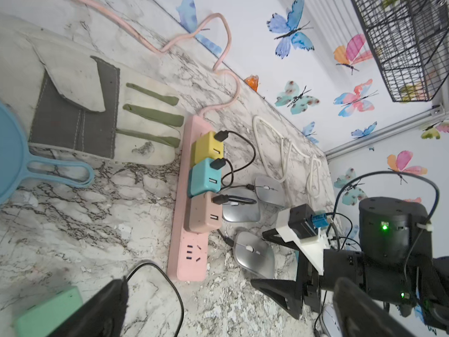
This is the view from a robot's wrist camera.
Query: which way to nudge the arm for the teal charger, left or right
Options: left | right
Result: left
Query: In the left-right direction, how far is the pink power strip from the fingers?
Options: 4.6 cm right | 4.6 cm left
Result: 4.6 cm left
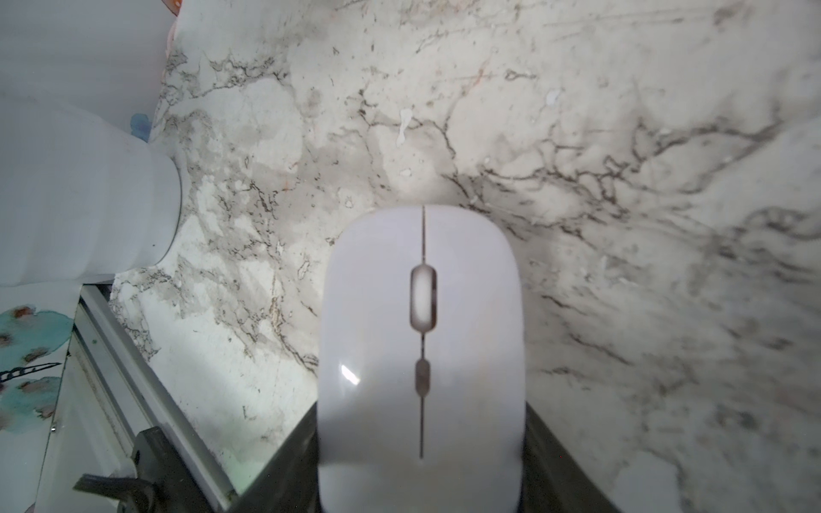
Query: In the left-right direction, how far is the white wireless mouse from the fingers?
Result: 0.4 cm right
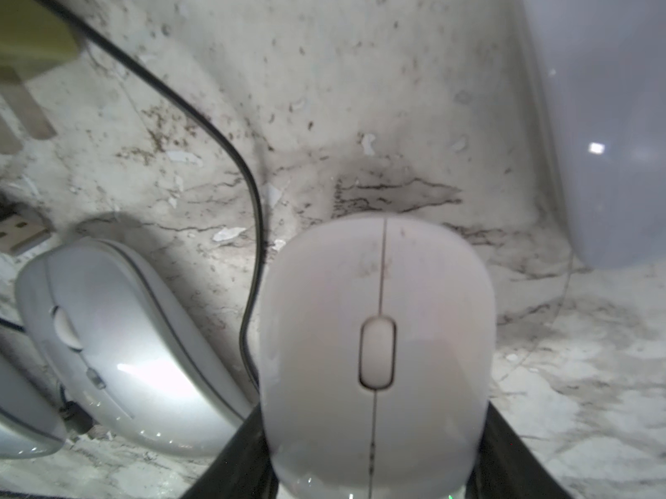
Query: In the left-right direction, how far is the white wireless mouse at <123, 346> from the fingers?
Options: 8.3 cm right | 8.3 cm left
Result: 8.3 cm left
